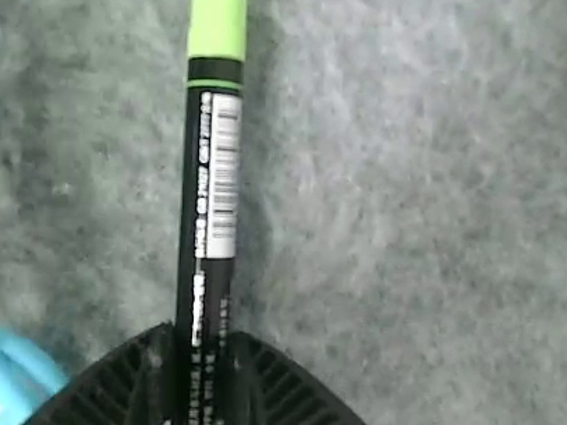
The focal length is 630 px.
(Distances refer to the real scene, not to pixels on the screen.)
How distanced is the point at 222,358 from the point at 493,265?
63mm

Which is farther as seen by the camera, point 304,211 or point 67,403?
point 304,211

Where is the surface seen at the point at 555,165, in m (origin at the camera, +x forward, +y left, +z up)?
(0.140, -0.058, 0.010)

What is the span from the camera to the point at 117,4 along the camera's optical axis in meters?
0.127

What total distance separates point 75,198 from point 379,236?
0.064 m

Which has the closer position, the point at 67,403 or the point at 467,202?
the point at 67,403

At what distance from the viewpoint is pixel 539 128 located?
139 millimetres

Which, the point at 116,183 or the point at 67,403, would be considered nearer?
the point at 67,403

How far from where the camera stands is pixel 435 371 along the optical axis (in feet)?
0.457

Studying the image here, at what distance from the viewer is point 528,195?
139 mm

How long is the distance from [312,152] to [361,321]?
3.8 cm

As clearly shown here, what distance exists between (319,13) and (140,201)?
53 mm

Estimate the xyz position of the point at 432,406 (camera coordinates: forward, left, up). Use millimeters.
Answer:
(140, -33, -43)

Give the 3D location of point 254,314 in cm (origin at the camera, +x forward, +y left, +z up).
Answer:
(13.4, 0.6, -2.2)

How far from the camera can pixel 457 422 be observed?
141 millimetres

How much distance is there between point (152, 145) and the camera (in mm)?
129

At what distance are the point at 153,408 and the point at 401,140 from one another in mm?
74

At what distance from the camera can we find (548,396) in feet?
0.468

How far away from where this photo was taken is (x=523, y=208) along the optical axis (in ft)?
0.457

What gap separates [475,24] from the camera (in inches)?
5.34

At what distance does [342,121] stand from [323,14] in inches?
0.86
